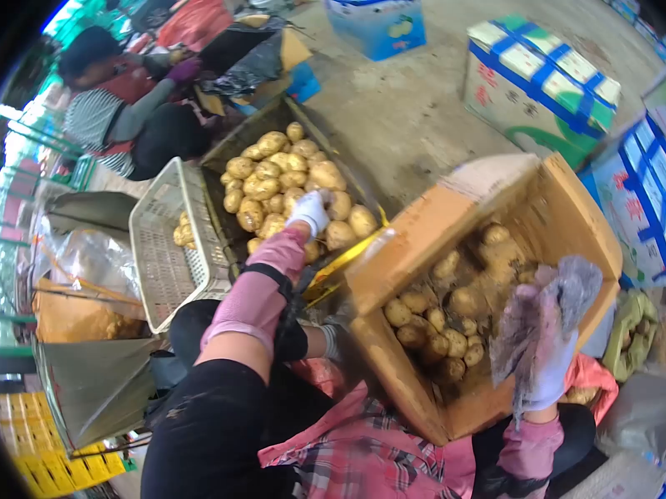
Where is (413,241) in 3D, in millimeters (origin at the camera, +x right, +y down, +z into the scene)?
(129, -15, 401)

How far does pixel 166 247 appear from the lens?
944 millimetres

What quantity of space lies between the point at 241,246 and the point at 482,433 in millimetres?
766

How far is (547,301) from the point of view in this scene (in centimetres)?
18.7

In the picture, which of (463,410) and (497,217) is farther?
(497,217)

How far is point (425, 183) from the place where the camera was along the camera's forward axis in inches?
29.65

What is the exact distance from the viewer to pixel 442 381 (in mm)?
527

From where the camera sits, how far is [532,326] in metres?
0.227

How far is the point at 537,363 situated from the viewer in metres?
0.176

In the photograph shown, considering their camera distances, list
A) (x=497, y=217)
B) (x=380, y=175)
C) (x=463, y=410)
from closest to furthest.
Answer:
(x=463, y=410) < (x=497, y=217) < (x=380, y=175)

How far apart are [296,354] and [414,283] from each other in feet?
1.249

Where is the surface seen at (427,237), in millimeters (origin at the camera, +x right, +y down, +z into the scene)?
(148, -20, 383)

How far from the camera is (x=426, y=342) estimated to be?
1.821ft

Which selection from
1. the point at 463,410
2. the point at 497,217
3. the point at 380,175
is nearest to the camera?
the point at 463,410

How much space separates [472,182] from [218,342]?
45.5 centimetres

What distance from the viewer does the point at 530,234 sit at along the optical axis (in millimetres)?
526

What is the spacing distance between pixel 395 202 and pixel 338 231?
26.0cm

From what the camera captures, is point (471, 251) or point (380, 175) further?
point (380, 175)

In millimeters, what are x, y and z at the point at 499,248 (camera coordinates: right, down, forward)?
(484, -10, 633)

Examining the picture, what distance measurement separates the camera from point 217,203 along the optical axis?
747 millimetres

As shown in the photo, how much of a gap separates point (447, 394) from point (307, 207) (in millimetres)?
527

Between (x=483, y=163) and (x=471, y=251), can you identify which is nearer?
(x=483, y=163)

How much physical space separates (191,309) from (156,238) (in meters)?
0.756
